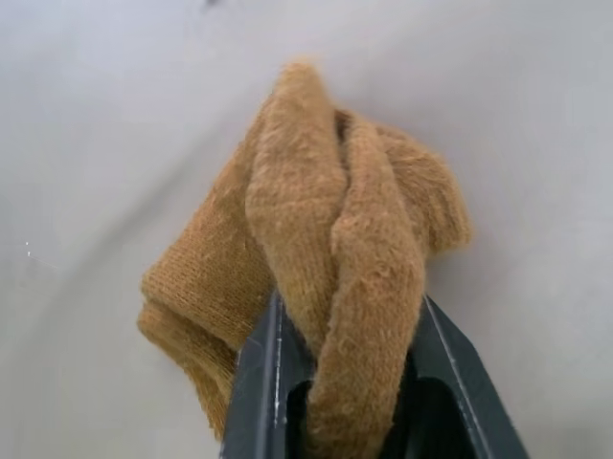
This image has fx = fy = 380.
From this vantage point, how far off is point (398, 244), in centimeters? Reply in plain English.
Approximately 6.4 cm.
Taking depth into account, what's the distance between the sock at (354, 287) and point (205, 415), in centimeters? Reply in plain English.
roughly 6.5 cm
How far does point (205, 415) lie from the point of view of this shot, in centimeters? Reply in plain English.
That's 9.8 cm.
What distance separates point (498, 321) from the camera, in centimeters? Reply in plain English.
About 9.5 cm.
Which object, point (167, 330) or the sock at (354, 287), has more distance to the camera? Reply in plain English.
Looks like point (167, 330).
Out of point (305, 428) and point (203, 243), which is closer in? Reply in plain English.
Point (305, 428) is closest.
